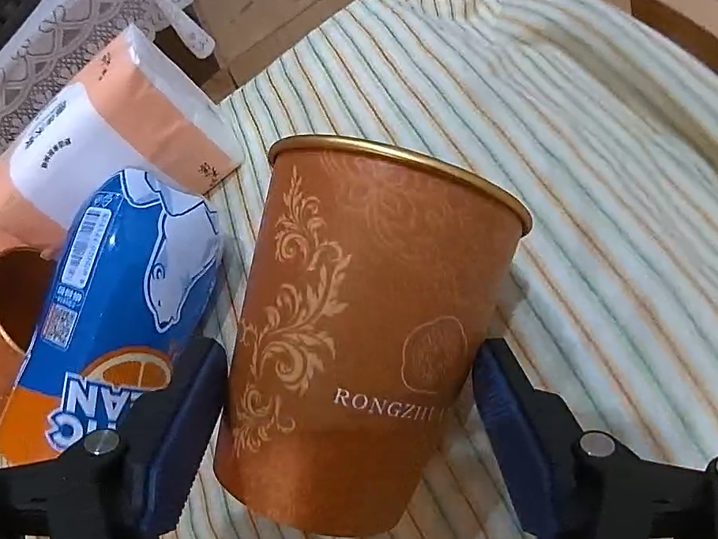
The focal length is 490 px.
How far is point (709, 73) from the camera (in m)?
0.16
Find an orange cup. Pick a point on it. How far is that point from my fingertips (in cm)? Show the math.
Where the fingertips would meet: pixel (351, 353), depth ≈ 12.9 cm
Orange cup: pixel (382, 254), depth ≈ 9.3 cm
Ahead = object depth - fingertip depth = 9.3 - 12.9 = -3.6 cm
Right of the fingertips ≈ 0.6 cm
Down from the fingertips ≈ -3.0 cm
Distance = sqrt(ahead^2 + right^2 + down^2) = sqrt((-3.6)^2 + 0.6^2 + (-3.0)^2) = 4.7 cm
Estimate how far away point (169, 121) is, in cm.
20.0
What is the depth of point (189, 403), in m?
0.09
